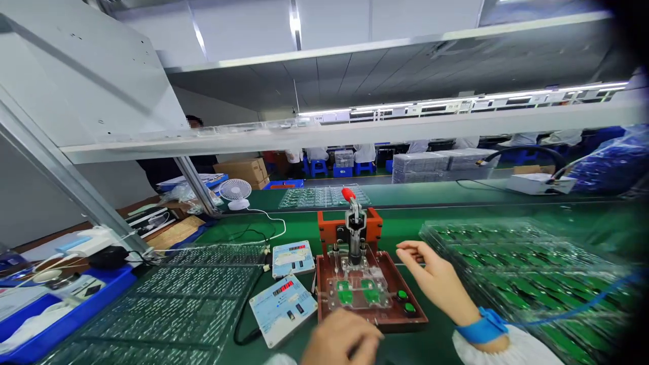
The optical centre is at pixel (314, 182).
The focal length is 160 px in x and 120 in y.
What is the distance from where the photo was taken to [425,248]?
11.04 inches

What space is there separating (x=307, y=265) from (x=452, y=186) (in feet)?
4.078

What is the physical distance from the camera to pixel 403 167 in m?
2.173

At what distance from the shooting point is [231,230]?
78.9 centimetres

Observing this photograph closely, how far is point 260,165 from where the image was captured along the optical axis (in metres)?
2.396

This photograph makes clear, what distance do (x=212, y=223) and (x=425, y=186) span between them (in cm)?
140.4

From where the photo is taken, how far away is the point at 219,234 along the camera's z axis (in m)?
0.761

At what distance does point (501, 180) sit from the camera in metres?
1.072

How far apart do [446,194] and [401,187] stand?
28.8 centimetres

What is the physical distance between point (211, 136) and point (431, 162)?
2.537 metres

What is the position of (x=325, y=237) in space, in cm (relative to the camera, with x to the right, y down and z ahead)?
(2.1, 14.6, 31.7)

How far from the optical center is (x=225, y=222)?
35.43 inches

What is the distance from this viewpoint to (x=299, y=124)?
31.0cm

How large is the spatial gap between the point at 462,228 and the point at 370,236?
1.408 ft

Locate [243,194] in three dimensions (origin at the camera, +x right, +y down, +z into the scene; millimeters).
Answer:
(-418, 96, 924)

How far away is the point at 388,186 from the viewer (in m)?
1.200

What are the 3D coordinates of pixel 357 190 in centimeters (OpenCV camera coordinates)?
(26.6, 7.1, 101.3)
